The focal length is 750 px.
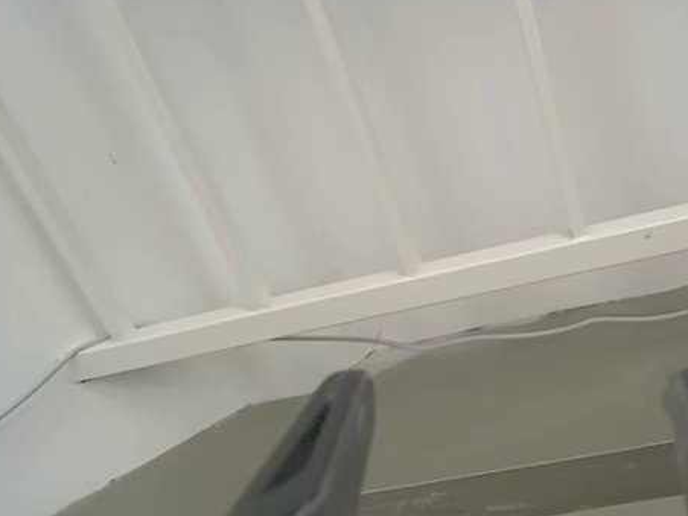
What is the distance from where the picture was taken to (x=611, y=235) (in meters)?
0.763

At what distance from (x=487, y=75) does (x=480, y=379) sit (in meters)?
0.399

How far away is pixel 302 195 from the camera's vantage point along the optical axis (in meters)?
1.105

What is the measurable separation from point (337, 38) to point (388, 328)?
483 millimetres

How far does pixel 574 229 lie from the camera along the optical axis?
78.0cm

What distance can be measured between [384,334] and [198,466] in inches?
12.65

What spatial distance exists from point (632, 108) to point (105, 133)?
66.3cm

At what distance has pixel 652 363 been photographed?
83.1cm

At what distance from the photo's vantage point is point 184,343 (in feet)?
3.163

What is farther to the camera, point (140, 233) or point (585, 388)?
point (140, 233)

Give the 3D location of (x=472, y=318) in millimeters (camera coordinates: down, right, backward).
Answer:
(91, 190, -1092)

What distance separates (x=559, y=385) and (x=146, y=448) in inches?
22.88

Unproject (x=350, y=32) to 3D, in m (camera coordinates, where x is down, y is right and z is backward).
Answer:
(-0.289, 0.013, -1.010)

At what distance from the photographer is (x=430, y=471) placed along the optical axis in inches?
31.96

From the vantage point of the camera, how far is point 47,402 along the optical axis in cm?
101.2

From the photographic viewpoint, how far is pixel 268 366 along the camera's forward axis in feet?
3.722

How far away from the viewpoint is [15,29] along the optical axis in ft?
3.081

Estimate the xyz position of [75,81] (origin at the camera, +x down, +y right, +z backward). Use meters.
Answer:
(-0.205, -0.309, -0.976)

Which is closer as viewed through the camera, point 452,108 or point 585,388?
point 585,388

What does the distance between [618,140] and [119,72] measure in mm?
633
